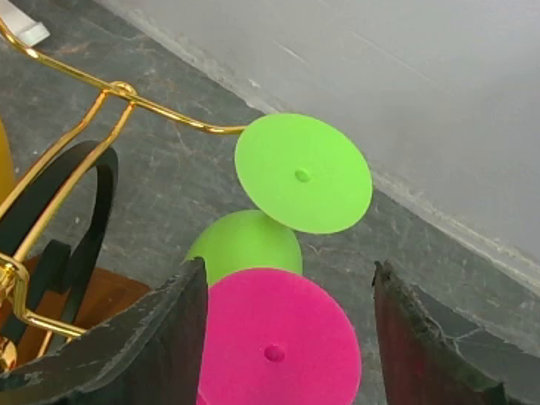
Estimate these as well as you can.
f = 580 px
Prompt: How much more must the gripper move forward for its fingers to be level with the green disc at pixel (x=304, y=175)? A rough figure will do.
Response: 12 centimetres

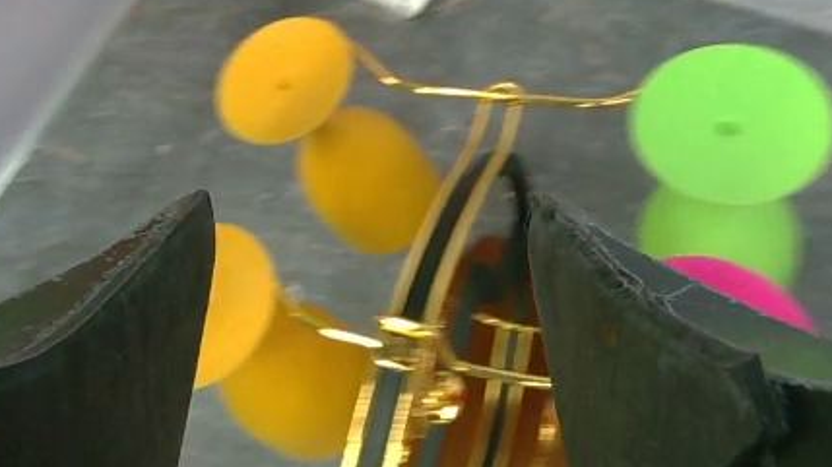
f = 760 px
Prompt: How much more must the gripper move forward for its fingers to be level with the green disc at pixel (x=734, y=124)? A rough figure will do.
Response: 12 centimetres

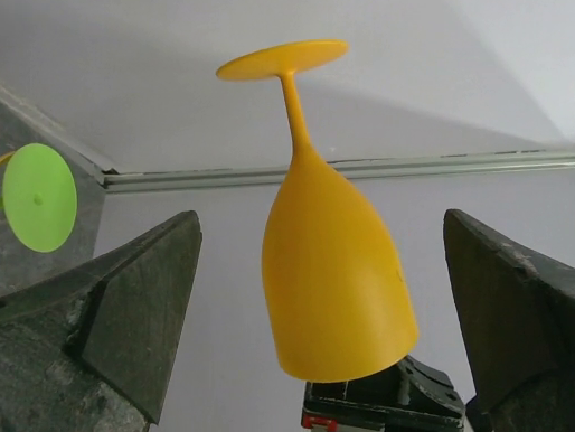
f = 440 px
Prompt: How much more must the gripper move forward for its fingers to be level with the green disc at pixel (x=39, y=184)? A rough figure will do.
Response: 10 centimetres

